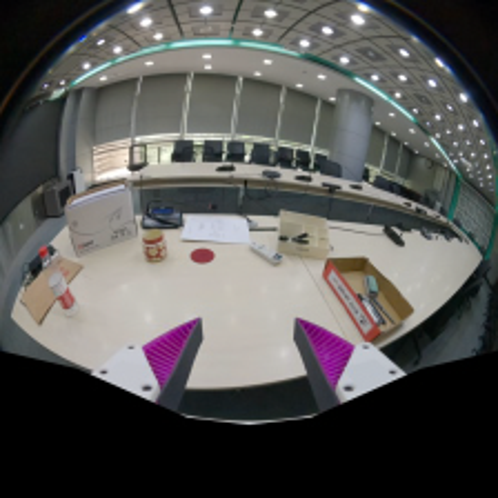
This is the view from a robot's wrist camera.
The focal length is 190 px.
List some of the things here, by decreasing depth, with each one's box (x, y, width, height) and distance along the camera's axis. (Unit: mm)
- black office chair: [313, 153, 14, 18], 5735 mm
- black office chair: [296, 149, 15, 22], 5450 mm
- black office chair: [276, 147, 17, 22], 5084 mm
- black office chair: [225, 142, 20, 20], 4735 mm
- black office chair: [249, 142, 20, 23], 4723 mm
- black office chair: [202, 140, 20, 22], 4611 mm
- black office chair: [171, 140, 25, 22], 4061 mm
- black office chair: [374, 176, 17, 15], 3338 mm
- black office chair: [320, 160, 22, 18], 3289 mm
- white paper sheet: [182, 216, 67, 29], 846 mm
- open cardboard box: [278, 211, 51, 49], 820 mm
- white remote control: [249, 242, 33, 23], 729 mm
- red round coaster: [191, 249, 25, 16], 700 mm
- open cardboard box: [322, 258, 92, 82], 685 mm
- jar with red lid: [142, 229, 25, 33], 593 mm
- white cardboard box: [64, 182, 74, 74], 582 mm

